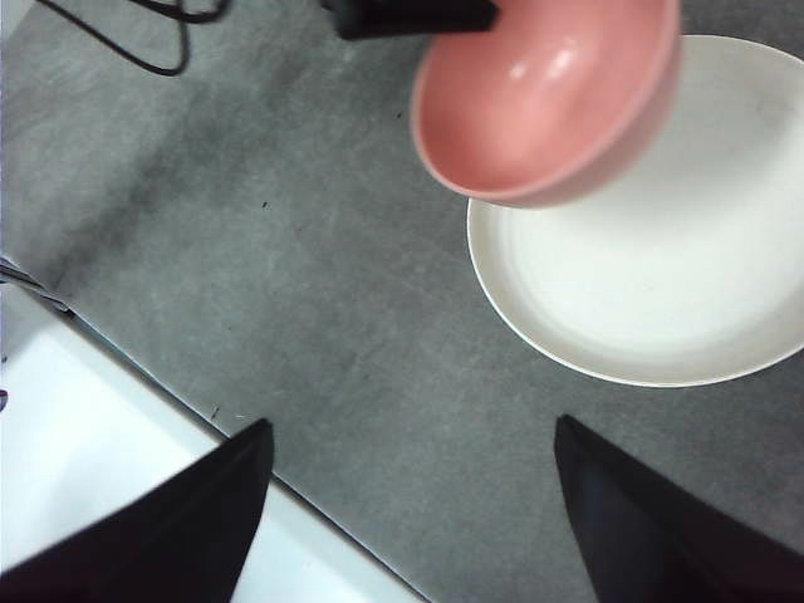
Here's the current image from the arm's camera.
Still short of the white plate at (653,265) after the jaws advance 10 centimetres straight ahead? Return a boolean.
True
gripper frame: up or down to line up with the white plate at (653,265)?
down
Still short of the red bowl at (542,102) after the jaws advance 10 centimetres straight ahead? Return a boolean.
True
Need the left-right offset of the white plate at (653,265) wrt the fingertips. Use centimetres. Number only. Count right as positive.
+12.9
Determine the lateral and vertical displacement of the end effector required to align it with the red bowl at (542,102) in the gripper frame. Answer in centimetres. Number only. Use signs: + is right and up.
(+6.6, +6.1)
